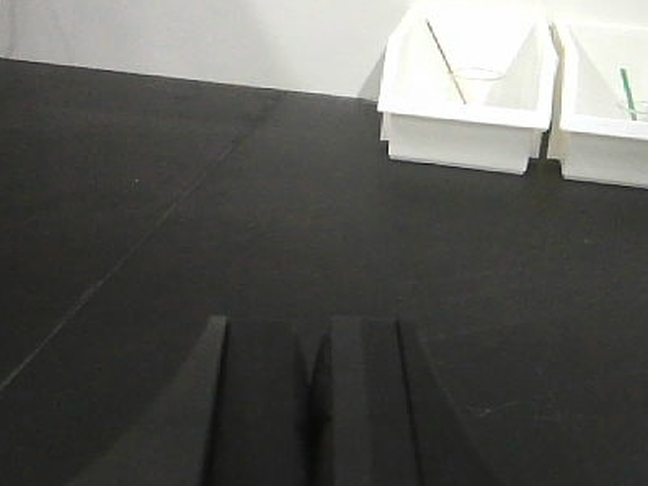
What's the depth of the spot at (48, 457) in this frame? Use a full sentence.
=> Measured from the camera, the spot at (48, 457) is 37.5cm away.
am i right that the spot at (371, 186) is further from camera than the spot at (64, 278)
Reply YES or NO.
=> YES
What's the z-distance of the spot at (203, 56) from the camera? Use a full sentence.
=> The range from the camera to the spot at (203, 56) is 96.5cm.
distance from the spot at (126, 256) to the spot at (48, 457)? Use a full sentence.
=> The real-world distance between the spot at (126, 256) and the spot at (48, 457) is approximately 19.8cm.
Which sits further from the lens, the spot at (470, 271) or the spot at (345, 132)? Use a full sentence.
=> Between the spot at (345, 132) and the spot at (470, 271), the greater distance from the camera belongs to the spot at (345, 132).
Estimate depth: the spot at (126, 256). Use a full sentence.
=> The image puts the spot at (126, 256) at a depth of 55.3cm.
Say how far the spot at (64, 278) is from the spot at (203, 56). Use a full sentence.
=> Measured in 3D, the distance from the spot at (64, 278) to the spot at (203, 56) is 50.9cm.
